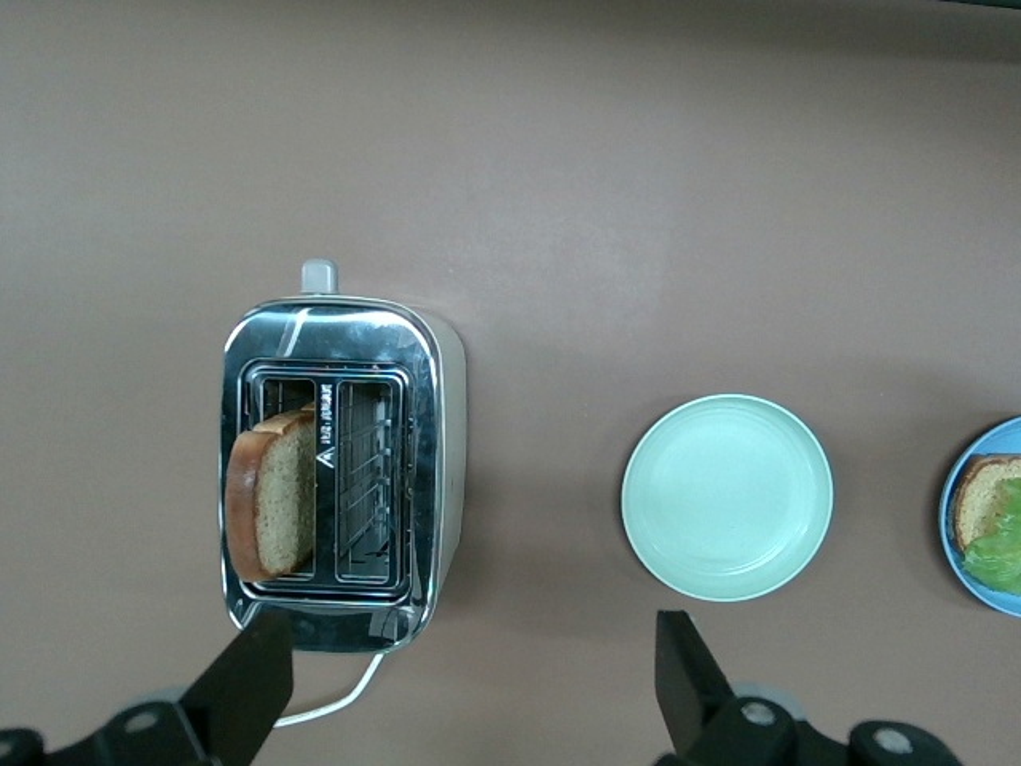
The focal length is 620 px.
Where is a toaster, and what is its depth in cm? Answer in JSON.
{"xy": [377, 366], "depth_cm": 40.9}
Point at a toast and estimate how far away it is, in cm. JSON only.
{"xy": [272, 466], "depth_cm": 38.9}
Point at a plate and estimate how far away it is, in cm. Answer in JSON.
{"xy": [728, 479], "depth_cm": 58.9}
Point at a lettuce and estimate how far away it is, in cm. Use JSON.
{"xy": [994, 554], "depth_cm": 57.4}
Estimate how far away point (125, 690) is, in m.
0.63
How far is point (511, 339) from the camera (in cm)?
58.9
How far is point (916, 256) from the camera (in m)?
0.57
